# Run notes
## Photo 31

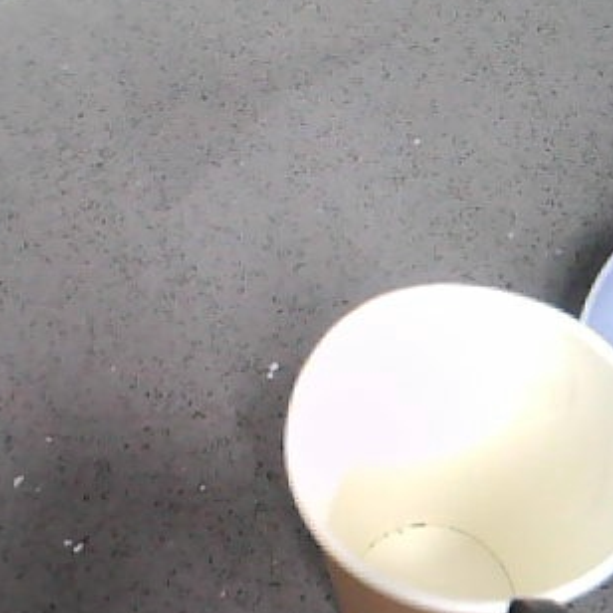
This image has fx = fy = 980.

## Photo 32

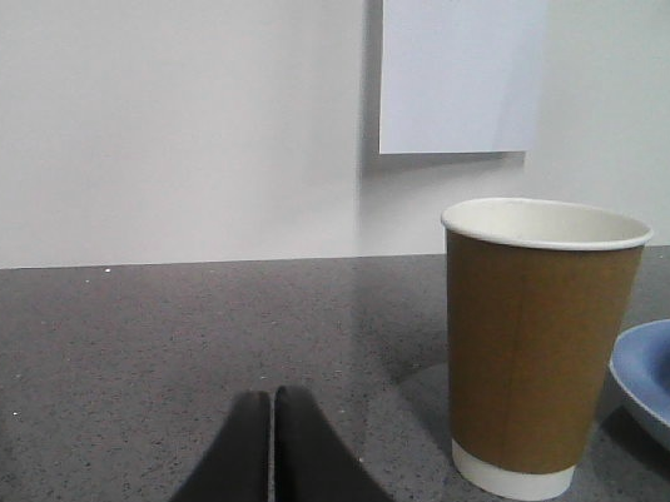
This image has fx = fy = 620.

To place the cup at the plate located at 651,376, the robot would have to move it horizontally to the right in the image.
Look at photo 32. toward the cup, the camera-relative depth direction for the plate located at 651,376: closer
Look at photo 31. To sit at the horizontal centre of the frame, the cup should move left.
